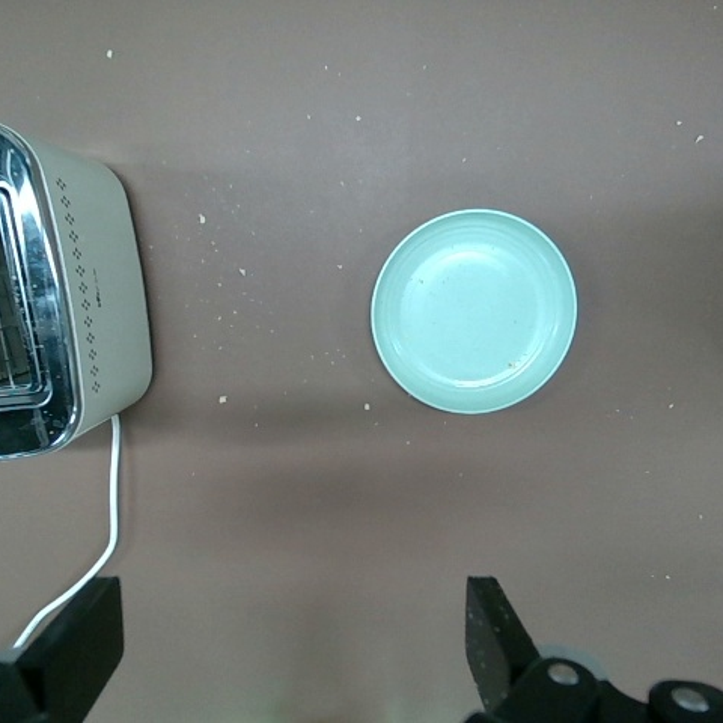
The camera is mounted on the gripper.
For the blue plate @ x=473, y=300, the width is 0.197 m.
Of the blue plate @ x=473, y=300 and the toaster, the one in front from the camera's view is the toaster.
